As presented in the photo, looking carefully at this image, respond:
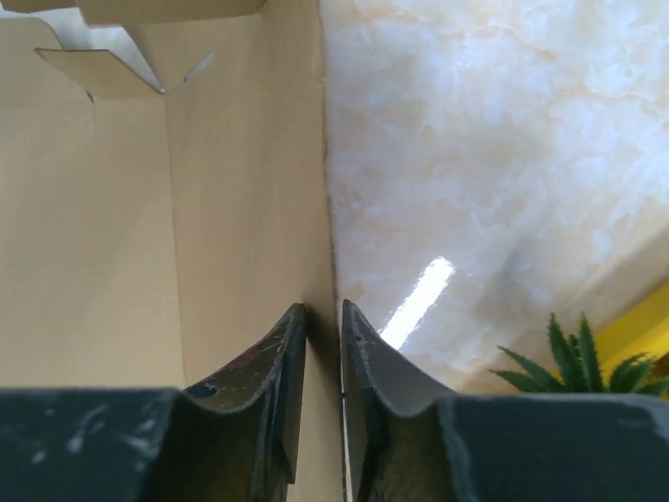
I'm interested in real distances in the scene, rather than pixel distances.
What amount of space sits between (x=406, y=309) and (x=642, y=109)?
0.22 meters

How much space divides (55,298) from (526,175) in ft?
1.26

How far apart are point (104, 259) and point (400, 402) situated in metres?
0.33

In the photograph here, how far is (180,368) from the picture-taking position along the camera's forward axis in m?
0.34

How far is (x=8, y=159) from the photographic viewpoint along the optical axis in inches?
12.63

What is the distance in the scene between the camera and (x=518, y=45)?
283 millimetres

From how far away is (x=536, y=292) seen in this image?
311 mm

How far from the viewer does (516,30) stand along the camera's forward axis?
281 mm

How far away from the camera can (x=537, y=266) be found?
0.31 meters

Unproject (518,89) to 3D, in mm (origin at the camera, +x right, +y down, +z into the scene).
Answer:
(131, -117, 287)

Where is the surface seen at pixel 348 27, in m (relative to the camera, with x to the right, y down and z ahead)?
(0.010, -0.161, 0.288)

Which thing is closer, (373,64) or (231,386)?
(231,386)

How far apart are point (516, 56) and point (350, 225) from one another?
166 millimetres

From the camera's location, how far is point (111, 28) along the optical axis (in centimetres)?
30.0

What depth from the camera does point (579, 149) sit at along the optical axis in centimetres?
29.1

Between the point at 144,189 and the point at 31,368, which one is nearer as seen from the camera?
the point at 144,189

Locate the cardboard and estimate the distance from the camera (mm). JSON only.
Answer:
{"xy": [127, 231], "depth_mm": 323}
